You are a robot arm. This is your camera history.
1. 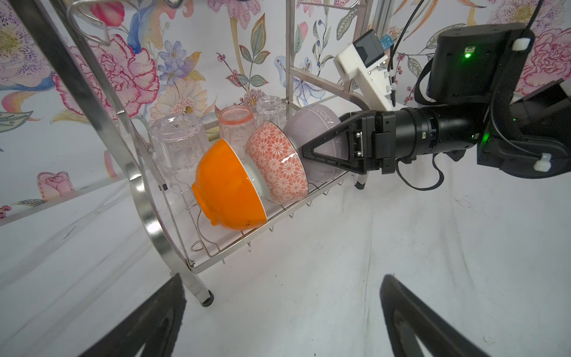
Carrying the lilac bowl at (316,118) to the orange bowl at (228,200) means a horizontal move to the left in the frame.
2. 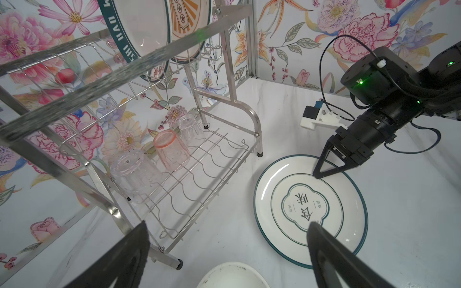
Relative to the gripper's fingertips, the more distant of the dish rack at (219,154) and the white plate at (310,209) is the dish rack.
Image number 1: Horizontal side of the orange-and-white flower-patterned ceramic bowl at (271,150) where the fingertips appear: right
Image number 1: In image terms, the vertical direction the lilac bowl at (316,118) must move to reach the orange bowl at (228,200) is down.
